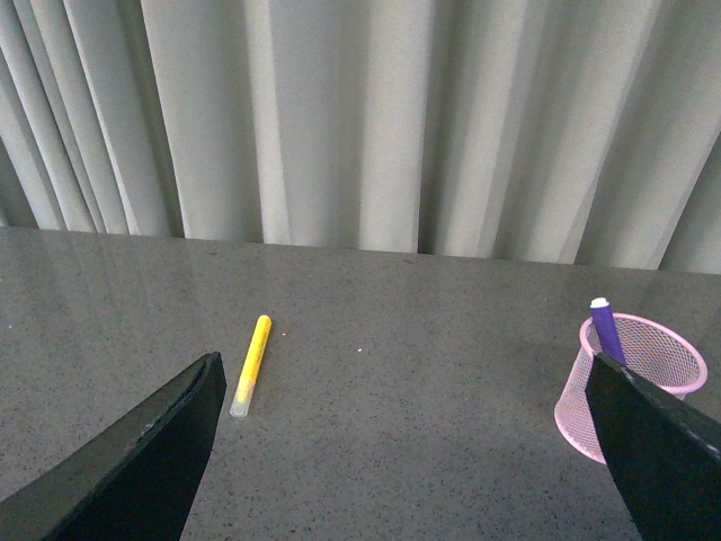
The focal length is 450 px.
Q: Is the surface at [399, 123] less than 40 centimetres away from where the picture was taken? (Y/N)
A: N
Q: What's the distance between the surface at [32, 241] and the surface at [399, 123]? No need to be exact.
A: It comes to 56 centimetres.
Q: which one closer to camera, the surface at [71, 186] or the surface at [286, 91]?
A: That would be the surface at [286, 91].
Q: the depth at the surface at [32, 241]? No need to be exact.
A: Around 66 centimetres.
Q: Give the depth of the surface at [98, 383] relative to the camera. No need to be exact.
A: I'd estimate 42 centimetres.
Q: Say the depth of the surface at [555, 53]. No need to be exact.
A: Roughly 55 centimetres from the viewpoint.
